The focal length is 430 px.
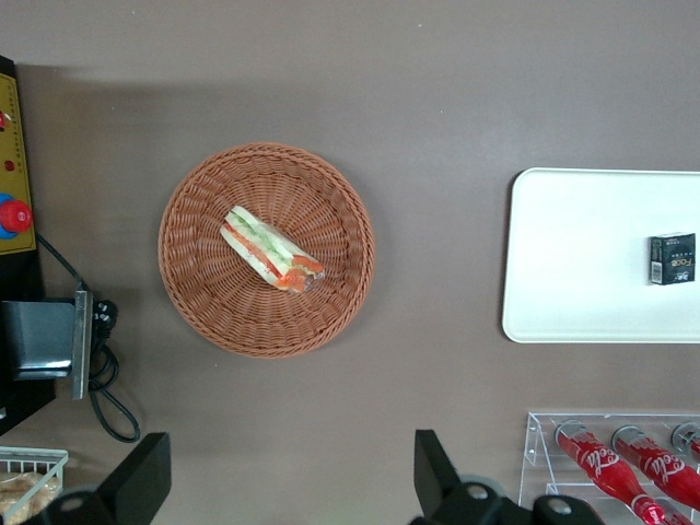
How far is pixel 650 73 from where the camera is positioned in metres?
0.611

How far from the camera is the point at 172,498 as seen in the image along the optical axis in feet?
2.184

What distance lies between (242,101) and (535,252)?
48.2 centimetres

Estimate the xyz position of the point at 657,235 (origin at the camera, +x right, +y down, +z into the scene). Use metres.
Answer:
(0.462, -0.049, 0.639)

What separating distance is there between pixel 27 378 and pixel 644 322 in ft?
2.880

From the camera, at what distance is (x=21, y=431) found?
2.123 feet

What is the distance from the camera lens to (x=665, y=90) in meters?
0.614

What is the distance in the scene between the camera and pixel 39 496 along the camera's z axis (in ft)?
1.981

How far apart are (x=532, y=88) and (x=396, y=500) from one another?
2.183ft

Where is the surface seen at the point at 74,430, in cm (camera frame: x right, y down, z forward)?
(-43.0, 25.1, 65.1)

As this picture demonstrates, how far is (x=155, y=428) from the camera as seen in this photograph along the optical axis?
0.651 meters

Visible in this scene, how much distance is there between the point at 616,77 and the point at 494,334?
1.357 ft

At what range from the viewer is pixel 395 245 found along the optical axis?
2.067 feet

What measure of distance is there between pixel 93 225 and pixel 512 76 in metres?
0.642

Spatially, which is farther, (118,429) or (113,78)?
(118,429)

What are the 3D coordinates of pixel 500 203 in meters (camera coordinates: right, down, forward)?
(0.218, -0.095, 0.627)

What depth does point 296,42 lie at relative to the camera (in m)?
0.590

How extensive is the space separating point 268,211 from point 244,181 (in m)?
0.053

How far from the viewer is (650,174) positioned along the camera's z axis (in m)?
0.628
